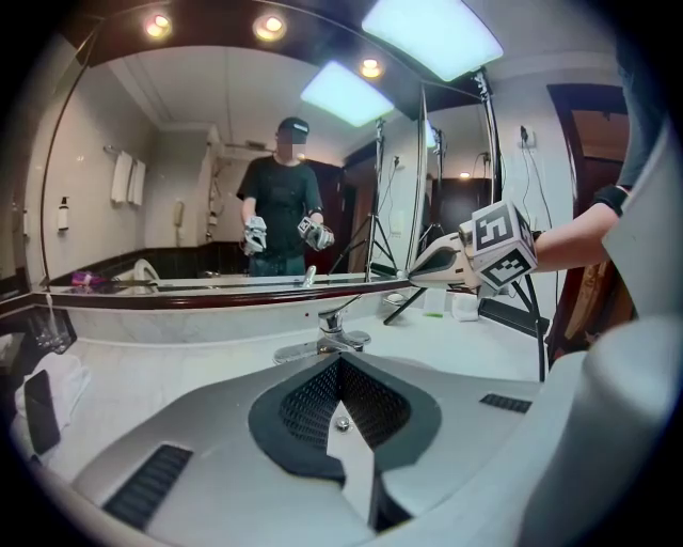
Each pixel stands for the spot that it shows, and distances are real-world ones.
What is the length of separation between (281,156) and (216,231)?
4.530 feet

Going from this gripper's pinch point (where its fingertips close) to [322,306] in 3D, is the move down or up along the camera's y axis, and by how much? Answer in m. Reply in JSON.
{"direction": "down", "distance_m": 0.048}

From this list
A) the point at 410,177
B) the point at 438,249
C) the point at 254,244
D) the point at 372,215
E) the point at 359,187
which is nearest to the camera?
the point at 438,249

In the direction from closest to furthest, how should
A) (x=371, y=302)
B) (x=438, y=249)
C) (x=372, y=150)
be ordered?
(x=438, y=249)
(x=371, y=302)
(x=372, y=150)

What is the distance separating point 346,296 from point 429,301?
38.5cm

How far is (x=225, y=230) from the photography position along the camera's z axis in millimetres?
1697

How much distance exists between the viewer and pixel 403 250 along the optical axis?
40.28 inches

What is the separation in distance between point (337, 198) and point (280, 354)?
1.889 metres

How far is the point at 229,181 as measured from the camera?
1.558 metres

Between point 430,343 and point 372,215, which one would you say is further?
point 372,215

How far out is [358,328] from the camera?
50.1cm

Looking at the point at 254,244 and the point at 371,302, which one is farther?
the point at 254,244

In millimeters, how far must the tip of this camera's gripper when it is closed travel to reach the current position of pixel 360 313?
454

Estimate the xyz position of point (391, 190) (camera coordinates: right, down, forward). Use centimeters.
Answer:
(37.4, -57.7, 105.1)

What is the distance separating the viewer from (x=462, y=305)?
0.599m

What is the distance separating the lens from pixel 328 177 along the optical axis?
1.757 meters

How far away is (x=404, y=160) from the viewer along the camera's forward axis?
94.6 centimetres

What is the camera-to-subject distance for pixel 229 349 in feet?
1.068

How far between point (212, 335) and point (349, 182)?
6.338ft

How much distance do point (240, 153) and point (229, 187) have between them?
421 mm

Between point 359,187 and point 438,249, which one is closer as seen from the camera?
point 438,249

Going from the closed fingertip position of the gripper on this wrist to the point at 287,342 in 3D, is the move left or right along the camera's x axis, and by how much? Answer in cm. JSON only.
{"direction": "left", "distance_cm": 14.3}

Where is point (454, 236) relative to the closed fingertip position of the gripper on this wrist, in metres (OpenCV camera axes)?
(0.184, -0.111, 0.122)

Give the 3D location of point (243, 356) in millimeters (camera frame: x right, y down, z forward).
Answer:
(-220, 198, 318)

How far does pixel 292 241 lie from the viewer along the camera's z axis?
102.0 centimetres

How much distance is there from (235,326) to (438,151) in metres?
1.280

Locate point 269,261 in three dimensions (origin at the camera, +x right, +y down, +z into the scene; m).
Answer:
(-0.442, -0.065, 0.982)
